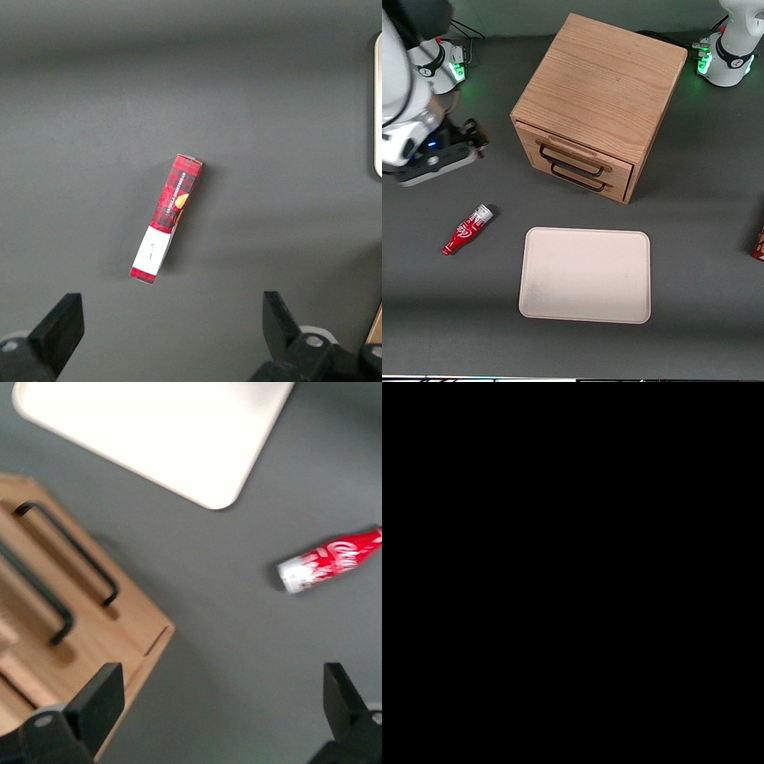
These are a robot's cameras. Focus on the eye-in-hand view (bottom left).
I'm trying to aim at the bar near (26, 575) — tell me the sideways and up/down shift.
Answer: Left by 7.4 inches, up by 0.5 inches
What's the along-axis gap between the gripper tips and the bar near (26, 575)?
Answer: Approximately 6.1 inches
